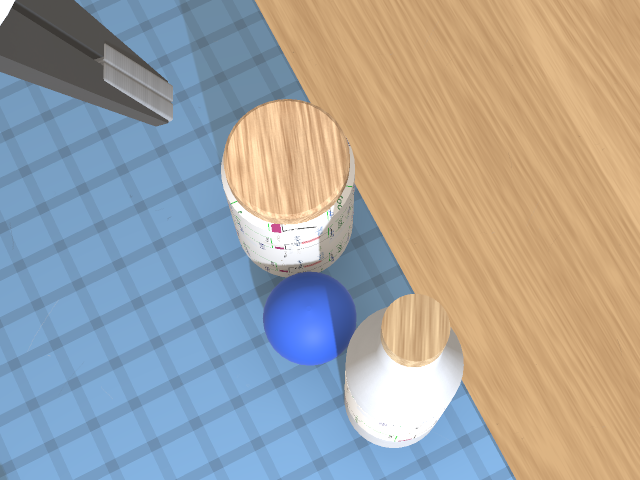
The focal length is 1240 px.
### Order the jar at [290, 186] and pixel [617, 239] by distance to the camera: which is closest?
the jar at [290, 186]

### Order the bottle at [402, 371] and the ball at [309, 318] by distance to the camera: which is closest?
the bottle

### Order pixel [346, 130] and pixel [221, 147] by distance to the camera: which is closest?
pixel [221, 147]

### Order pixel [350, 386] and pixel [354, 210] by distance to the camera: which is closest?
pixel [350, 386]

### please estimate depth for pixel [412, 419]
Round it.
0.62 m

